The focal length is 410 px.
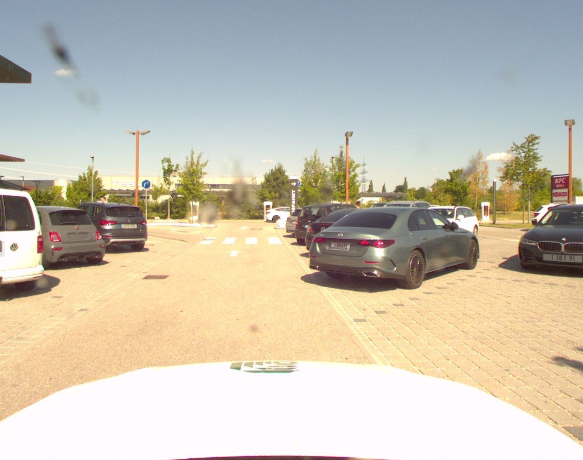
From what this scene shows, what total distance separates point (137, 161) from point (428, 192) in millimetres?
50939

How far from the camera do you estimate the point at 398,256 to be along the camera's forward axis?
24.2 ft

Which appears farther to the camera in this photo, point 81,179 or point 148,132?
point 81,179

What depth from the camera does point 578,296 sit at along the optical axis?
717 centimetres

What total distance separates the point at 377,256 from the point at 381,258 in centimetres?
8

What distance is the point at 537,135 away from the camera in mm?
29350

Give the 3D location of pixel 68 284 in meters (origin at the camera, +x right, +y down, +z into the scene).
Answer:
(-4.40, 1.06, 7.83)

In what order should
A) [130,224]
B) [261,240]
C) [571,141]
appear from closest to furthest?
[130,224], [261,240], [571,141]

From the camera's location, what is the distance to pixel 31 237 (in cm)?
664

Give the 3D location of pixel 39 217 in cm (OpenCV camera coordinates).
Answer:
(-439, -22, 681)

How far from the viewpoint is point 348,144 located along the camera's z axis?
2689 centimetres

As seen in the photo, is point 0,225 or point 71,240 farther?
point 71,240

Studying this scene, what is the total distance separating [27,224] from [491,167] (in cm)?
6391

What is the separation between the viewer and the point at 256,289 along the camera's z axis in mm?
7626

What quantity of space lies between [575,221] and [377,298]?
7.85 meters

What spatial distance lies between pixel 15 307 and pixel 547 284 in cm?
910

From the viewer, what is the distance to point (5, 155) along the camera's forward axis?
70.8 feet

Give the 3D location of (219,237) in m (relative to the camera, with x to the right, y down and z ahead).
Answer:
(-3.56, 0.33, 19.87)

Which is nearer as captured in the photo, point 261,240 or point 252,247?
point 252,247

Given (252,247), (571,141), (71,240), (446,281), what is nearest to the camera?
(446,281)

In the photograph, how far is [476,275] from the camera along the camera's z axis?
30.2 feet

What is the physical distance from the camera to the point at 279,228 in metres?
23.9

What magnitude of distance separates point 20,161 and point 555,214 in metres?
26.1
